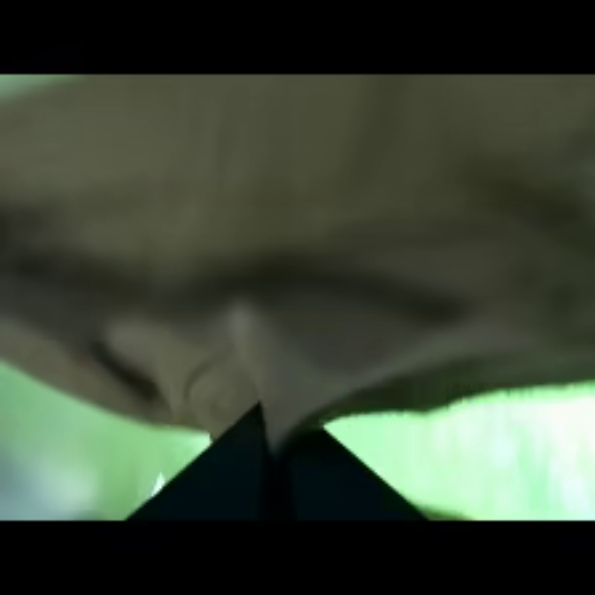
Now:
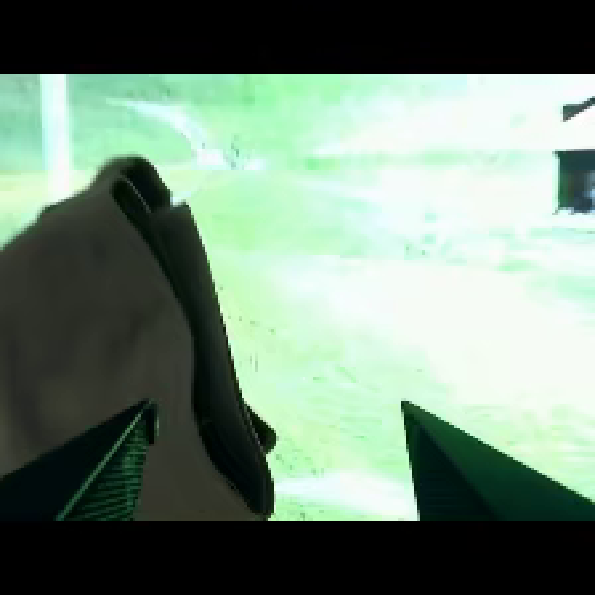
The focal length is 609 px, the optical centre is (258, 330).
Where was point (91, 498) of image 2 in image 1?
on the gripper
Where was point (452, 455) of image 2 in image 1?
on the gripper
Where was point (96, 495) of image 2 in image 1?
on the gripper
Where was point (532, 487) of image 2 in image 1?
on the gripper
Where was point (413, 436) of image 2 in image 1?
on the gripper
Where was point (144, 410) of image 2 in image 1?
on the gripper
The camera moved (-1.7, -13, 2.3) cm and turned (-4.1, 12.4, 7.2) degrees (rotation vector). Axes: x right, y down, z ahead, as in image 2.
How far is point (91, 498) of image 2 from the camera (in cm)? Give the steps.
Same point in image 1: it moves with the camera, so can't triangulate
Depth ≈ 12.5 cm
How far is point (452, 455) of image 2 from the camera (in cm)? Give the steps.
Same point in image 1: it moves with the camera, so can't triangulate
Depth ≈ 13.2 cm
